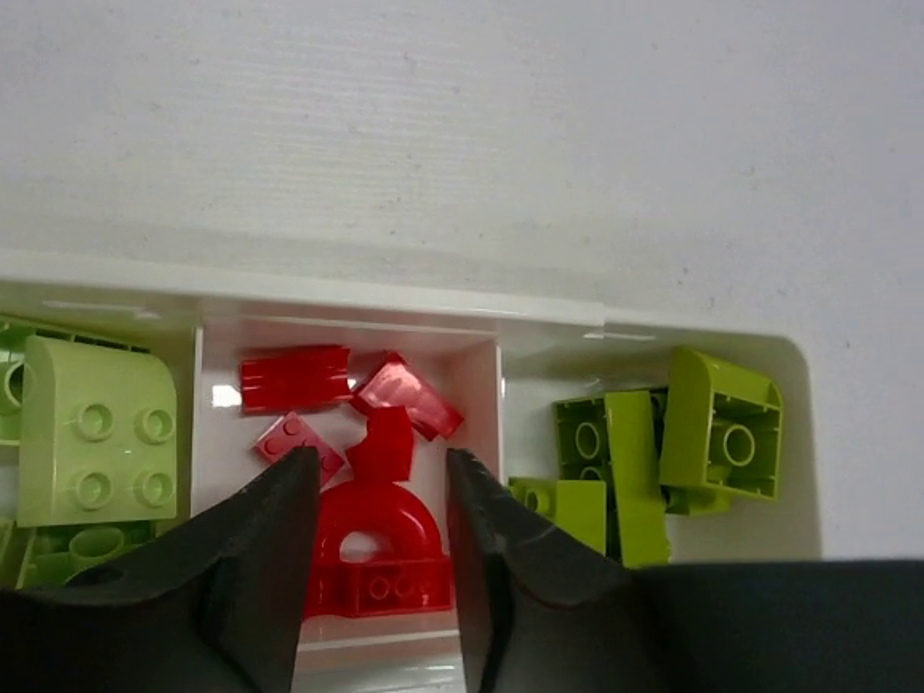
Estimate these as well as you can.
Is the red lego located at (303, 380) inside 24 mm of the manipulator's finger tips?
No.

